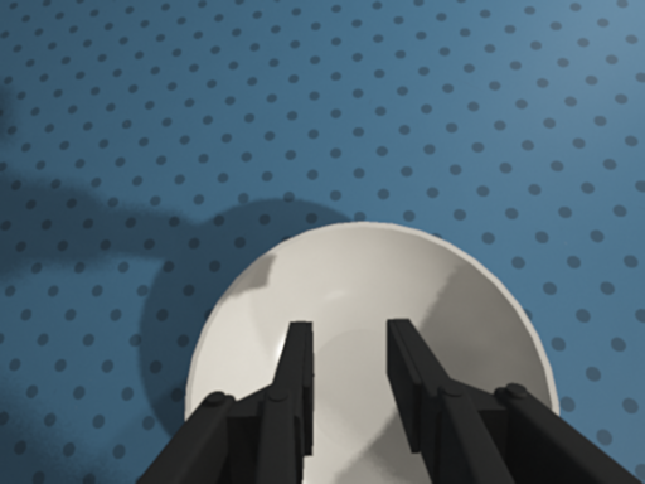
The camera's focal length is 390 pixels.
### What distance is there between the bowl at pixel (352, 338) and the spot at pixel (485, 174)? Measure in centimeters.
around 15.1 cm

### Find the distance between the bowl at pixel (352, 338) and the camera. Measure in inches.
around 10.1 in

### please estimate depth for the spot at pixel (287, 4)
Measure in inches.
around 13.7 in

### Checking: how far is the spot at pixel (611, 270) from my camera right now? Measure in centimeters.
around 25.6 cm

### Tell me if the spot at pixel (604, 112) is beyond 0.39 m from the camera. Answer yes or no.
no

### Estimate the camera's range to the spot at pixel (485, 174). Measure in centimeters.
around 28.4 cm

